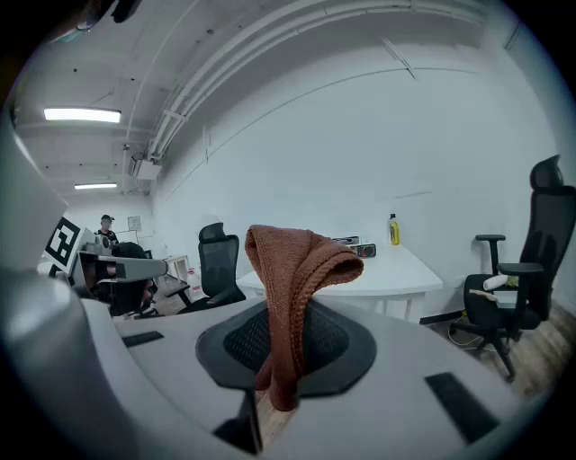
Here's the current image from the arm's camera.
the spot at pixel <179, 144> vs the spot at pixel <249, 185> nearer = spot at pixel <249, 185>
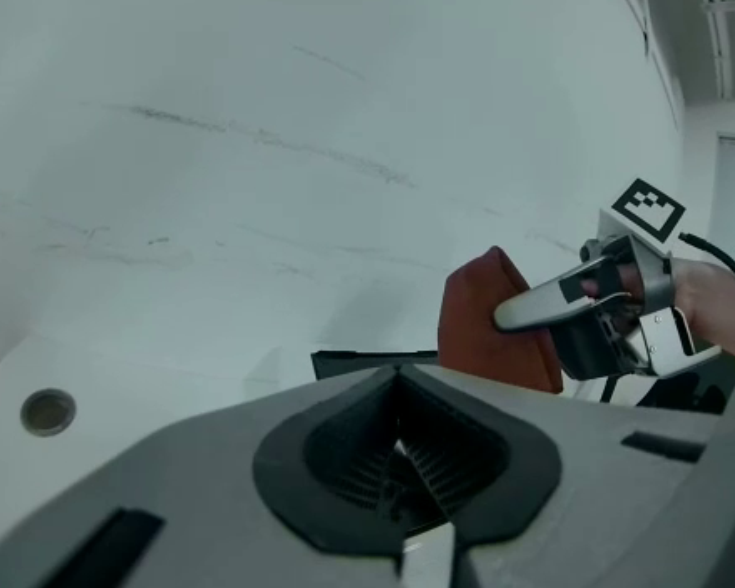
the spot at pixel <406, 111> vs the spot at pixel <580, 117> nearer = spot at pixel <406, 111>
